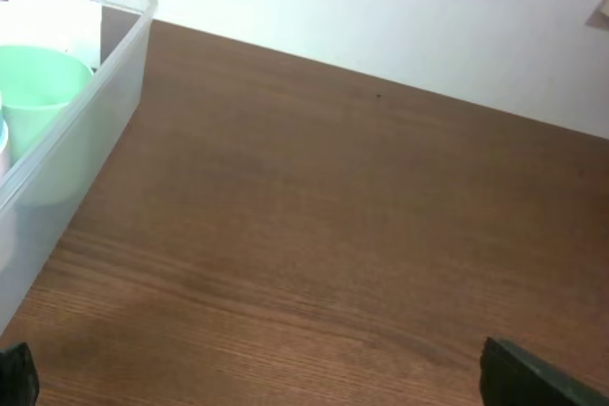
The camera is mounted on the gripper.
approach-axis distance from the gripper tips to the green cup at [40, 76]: 8.7 in.
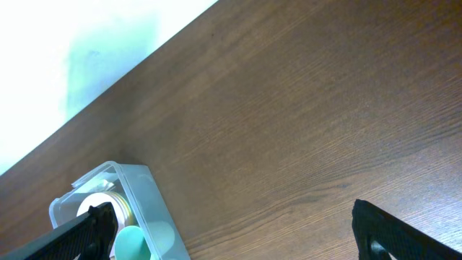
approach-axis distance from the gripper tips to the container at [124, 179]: 9.9 in.
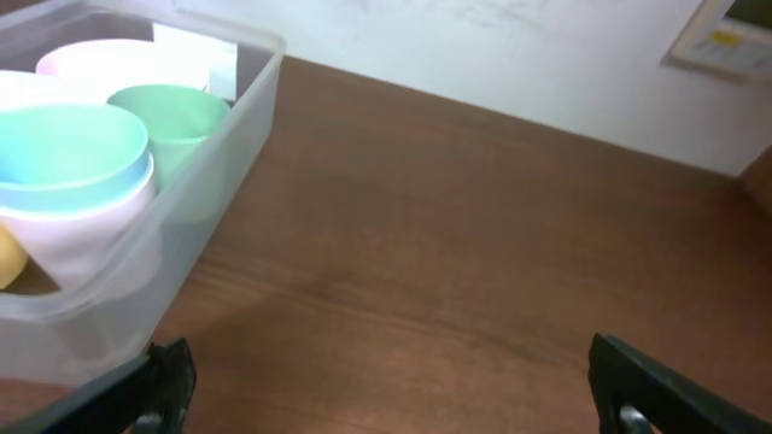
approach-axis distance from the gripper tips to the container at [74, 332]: 2.2 in.
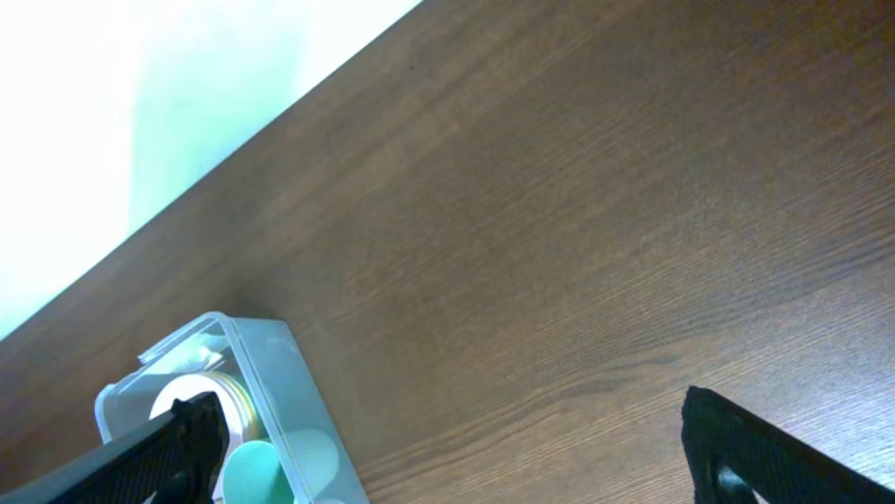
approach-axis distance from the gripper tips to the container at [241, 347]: 9.9 in.
